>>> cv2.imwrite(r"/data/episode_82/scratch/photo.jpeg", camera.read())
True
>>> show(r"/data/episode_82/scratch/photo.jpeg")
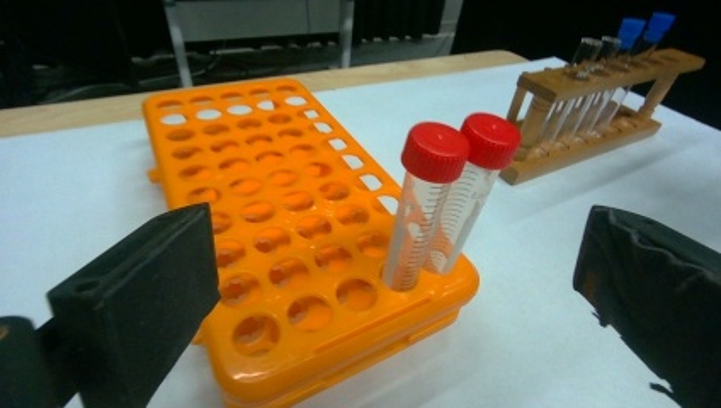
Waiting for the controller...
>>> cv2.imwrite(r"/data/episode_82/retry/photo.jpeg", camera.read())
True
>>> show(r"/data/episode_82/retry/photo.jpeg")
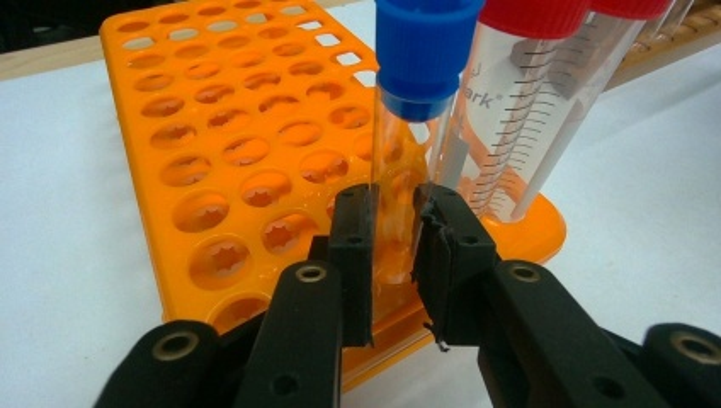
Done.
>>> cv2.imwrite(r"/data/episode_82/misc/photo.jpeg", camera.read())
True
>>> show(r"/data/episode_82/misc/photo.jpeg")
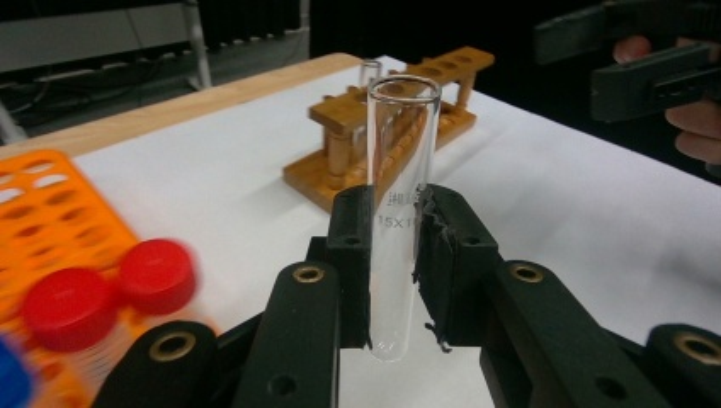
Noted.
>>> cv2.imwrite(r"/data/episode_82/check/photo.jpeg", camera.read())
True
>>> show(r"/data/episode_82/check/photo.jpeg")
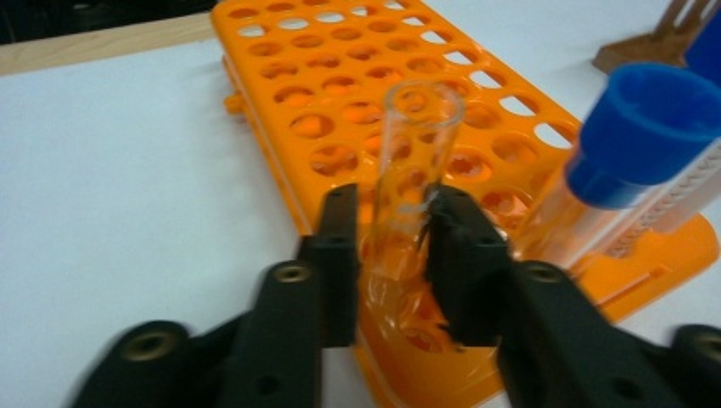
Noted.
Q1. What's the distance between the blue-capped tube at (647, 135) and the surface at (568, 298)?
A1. 1.1 inches

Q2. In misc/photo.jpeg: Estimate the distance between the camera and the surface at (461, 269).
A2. 2.7 inches

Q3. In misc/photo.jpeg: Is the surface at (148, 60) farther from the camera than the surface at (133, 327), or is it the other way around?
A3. The surface at (148, 60)

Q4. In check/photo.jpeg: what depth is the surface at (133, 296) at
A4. 6.0 inches

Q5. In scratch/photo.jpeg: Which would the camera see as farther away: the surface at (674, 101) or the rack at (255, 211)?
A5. The surface at (674, 101)

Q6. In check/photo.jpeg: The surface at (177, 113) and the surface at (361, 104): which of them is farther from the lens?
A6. The surface at (177, 113)

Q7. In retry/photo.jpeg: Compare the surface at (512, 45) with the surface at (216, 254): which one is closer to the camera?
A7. The surface at (512, 45)

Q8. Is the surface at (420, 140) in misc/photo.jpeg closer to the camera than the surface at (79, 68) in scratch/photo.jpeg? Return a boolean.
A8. True

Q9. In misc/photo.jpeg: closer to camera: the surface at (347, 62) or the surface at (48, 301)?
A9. The surface at (48, 301)

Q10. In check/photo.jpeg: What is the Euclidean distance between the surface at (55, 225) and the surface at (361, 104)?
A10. 6.2 inches

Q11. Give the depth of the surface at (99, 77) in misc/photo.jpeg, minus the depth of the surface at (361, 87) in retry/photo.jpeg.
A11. 64.1 inches

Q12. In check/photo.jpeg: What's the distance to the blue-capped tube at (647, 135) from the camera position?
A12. 1.9 inches

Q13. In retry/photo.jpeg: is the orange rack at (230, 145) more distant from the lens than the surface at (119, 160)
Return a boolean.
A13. False

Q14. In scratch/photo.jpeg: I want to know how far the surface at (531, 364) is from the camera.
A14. 7.7 inches

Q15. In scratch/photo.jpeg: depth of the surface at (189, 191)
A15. 7.9 inches

